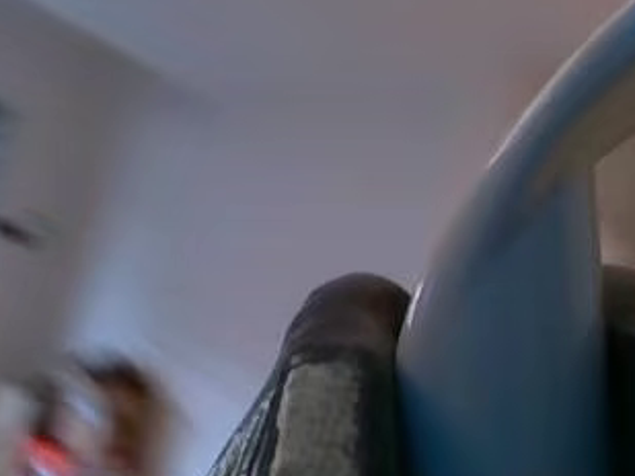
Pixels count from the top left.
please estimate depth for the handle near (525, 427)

I'd say 0.065 metres.

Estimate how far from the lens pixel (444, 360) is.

Roughly 0.068 metres.

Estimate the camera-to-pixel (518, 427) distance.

It's about 0.065 metres away.

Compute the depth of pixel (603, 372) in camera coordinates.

Maybe 0.068 metres.

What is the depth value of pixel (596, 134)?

The depth is 0.066 metres.

